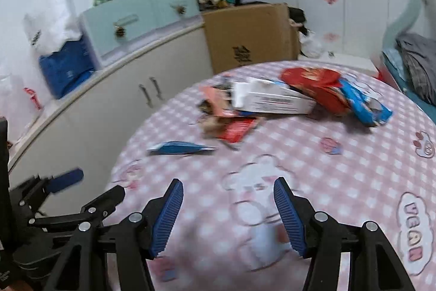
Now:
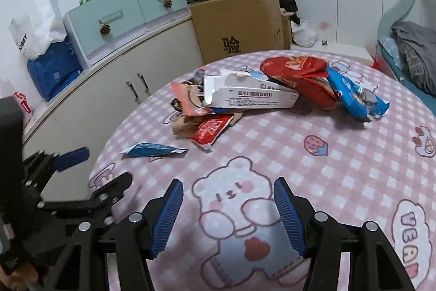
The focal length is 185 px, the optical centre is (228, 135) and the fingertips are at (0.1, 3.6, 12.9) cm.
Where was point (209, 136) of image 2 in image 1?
[237, 136]
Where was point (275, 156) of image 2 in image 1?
[297, 155]
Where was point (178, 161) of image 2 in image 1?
[208, 158]
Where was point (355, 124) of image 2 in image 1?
[363, 129]
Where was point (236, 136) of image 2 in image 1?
[260, 137]
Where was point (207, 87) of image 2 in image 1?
[237, 91]
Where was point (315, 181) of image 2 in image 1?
[331, 176]
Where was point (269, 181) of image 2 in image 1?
[293, 175]
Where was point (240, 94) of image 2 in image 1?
[265, 100]
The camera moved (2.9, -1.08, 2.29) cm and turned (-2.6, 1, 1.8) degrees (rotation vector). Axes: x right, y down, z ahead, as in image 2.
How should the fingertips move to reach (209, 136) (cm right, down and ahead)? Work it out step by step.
In image 1: (237, 136)
Lens distortion: small
Without the rotation = (237, 136) rotated by (2.6, -1, -1.8) degrees = (234, 127)
Shift in x = 234 - 209 = 25 px
Pixels from centre = 234 - 228 = 6 px
Depth = (focal length × move right - pixels from centre × move ahead) / shift = (185 × 2.9 - 6 × 2.29) / 25 = (536.5 - 13.74) / 25 = 522.76 / 25 = 20.9 cm
Right of the camera = (x - centre x) × depth / focal length = (209 - 228) × 20.9 / 185 = -2.1 cm
Down from the camera = (y - centre y) × depth / focal length = (136 - 135) × 20.9 / 185 = 0.1 cm
From the fingertips = (right, down, depth) - fingertips = (-2.1, 0.1, 20.9) - (0.1, 3.6, 12.9) = (-2.2, -3.5, 8.0) cm
Between the fingers? no
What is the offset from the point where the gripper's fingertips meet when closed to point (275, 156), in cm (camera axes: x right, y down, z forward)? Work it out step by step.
In image 1: (297, 155)
Lens distortion: too large to triangulate
Estimated depth ≈ 18.7 cm
Right of the camera ≈ 4.9 cm
Down from the camera ≈ 2.3 cm
From the fingertips = (right, down, depth) - fingertips = (4.9, 2.3, 18.7) - (0.1, 3.6, 12.9) = (4.8, -1.3, 5.8) cm
Between the fingers? no
